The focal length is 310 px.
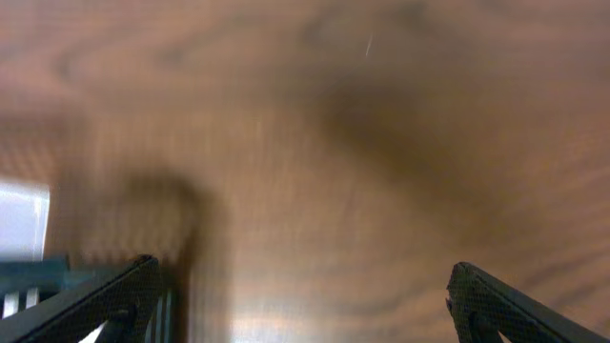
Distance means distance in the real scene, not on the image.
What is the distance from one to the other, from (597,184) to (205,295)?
32.2cm

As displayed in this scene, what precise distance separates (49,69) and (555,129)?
0.46 meters

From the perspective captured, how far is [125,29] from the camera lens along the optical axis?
0.966ft

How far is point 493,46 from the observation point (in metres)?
0.27

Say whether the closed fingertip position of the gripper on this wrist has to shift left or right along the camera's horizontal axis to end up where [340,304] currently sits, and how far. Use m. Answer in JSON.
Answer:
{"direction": "right", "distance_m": 0.030}

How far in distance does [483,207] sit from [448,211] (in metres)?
0.03

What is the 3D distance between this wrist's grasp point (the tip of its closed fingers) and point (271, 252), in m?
0.16

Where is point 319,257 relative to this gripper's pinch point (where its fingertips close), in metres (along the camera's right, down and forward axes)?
(0.014, 0.035, 0.151)

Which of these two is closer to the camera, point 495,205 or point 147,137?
point 495,205

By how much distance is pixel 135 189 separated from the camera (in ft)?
0.88

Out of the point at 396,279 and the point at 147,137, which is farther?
the point at 147,137

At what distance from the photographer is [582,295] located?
8.96 inches

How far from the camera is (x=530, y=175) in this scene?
0.804 feet

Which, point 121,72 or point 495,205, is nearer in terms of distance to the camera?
point 495,205

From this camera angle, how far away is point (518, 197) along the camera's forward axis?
0.797 feet

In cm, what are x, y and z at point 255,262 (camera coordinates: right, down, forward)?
(-3.7, 7.4, 24.9)

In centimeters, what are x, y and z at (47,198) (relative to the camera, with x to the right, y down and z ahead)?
(-22.4, 2.5, 26.9)

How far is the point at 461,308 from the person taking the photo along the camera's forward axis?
89mm

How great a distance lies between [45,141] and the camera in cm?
28.1

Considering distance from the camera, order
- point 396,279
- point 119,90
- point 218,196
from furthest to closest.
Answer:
point 119,90, point 218,196, point 396,279

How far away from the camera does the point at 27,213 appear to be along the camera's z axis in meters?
0.27

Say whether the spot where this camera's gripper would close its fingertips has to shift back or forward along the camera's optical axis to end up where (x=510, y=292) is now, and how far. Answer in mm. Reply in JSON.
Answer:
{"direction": "back", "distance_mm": 22}

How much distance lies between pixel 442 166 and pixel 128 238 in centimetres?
26.9

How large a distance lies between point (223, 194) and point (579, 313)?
0.28 m

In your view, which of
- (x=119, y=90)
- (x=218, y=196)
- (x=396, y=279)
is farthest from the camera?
(x=119, y=90)

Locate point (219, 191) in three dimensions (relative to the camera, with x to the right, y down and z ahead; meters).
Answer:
(-0.070, 0.018, 0.261)

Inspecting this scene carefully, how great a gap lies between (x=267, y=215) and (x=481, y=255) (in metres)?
0.17
